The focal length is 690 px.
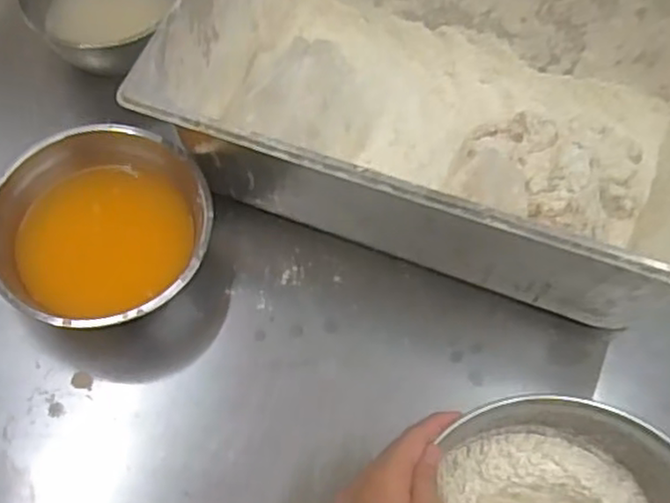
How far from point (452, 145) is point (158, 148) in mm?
306

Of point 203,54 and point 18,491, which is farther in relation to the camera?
point 203,54

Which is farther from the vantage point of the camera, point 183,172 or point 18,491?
point 183,172

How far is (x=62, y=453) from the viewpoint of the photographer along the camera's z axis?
58.1cm

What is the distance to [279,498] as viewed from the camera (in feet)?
1.93

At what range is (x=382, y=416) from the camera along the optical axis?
2.092ft

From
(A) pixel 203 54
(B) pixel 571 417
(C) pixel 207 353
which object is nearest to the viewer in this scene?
(B) pixel 571 417

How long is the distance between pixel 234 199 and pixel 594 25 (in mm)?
392

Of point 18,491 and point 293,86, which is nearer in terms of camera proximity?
point 18,491

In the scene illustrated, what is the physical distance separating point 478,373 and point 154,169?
36.3 cm

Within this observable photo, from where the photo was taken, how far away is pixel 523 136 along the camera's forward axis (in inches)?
28.95

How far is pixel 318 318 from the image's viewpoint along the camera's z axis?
2.220ft

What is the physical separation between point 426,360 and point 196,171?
11.11 inches

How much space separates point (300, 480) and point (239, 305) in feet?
0.60

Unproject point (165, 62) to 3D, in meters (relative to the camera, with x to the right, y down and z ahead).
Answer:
(-0.158, -0.166, 0.641)

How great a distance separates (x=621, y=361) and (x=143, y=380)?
452 mm

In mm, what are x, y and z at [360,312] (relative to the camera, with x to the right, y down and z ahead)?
(21, 63, 682)

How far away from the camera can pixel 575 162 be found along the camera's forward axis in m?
0.71

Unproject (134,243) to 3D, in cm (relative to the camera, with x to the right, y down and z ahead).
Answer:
(-20.4, -0.6, 67.6)

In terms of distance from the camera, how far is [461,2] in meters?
0.79

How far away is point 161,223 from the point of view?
0.68m

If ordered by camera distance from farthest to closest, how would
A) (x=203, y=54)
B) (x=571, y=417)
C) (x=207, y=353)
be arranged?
1. (x=203, y=54)
2. (x=207, y=353)
3. (x=571, y=417)

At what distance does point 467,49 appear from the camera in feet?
2.71
